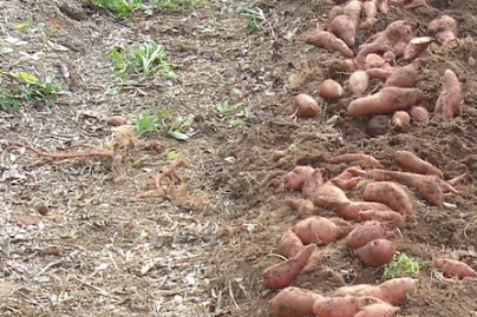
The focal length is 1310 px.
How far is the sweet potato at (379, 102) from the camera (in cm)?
460.9
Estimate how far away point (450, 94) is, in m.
4.617
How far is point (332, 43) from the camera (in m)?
5.102
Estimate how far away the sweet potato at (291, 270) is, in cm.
373.0
